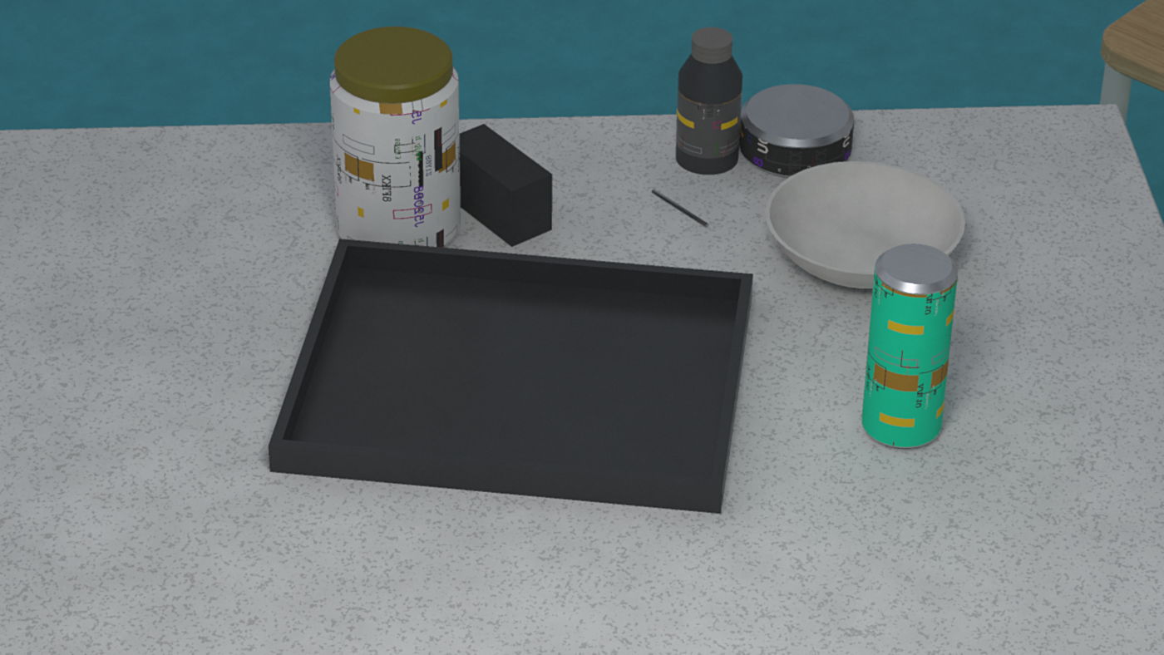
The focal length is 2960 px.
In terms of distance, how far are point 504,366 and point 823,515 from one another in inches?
10.10

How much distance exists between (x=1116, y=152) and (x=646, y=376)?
1.514 ft

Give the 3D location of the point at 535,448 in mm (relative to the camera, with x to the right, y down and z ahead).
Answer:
(-31, 79, 1947)

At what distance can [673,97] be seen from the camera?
370.9 cm

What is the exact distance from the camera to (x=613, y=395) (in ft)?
6.54

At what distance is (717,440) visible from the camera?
6.317 ft

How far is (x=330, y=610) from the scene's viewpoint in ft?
5.98

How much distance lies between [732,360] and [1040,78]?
6.091 ft

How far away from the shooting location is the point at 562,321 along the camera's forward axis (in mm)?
2059

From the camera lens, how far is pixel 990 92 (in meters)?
3.73

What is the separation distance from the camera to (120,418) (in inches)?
77.63

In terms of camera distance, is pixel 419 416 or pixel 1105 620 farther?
pixel 419 416

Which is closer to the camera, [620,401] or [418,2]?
[620,401]

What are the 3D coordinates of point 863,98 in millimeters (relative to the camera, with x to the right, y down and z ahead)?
(353, -287, 3713)

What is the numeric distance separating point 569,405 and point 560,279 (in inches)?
5.38

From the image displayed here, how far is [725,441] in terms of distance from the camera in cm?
192.4

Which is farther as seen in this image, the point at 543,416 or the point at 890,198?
the point at 890,198

